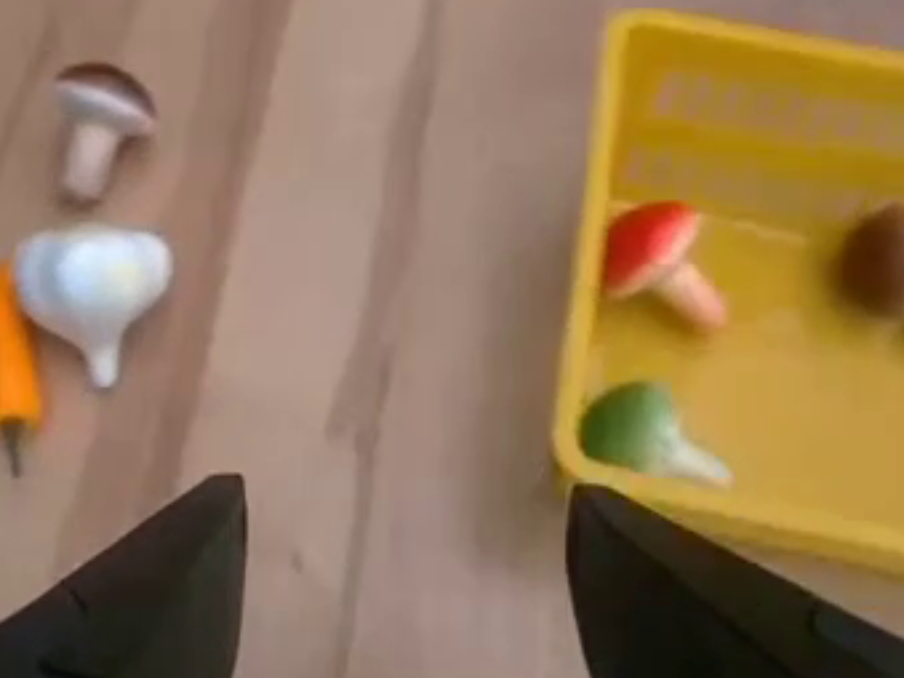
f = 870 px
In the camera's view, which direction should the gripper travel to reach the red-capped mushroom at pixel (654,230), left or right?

Right.

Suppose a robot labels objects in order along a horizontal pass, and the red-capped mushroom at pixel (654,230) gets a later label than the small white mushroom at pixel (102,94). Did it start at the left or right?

Left.

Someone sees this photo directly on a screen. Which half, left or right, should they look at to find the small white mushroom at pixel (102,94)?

Left.

